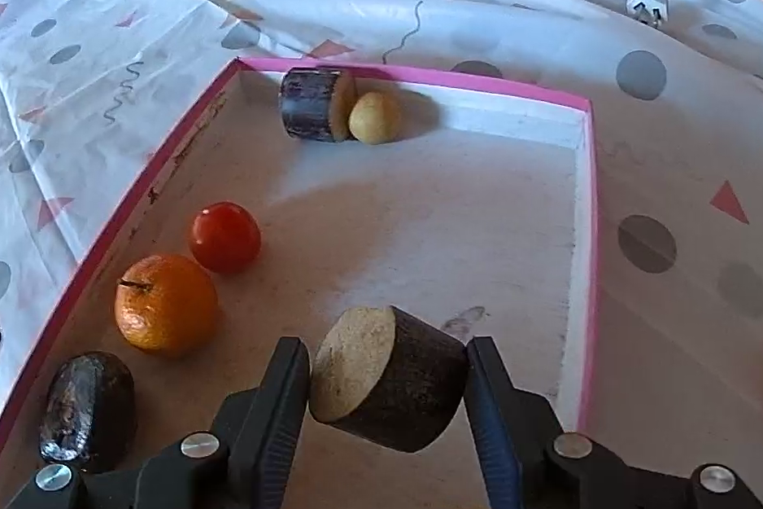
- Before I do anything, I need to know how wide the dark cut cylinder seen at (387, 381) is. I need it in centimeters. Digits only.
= 4
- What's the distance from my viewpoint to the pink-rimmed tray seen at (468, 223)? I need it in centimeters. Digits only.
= 21
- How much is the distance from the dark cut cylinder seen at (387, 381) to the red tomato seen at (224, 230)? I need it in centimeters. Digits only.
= 11
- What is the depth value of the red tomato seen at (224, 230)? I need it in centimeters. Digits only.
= 19
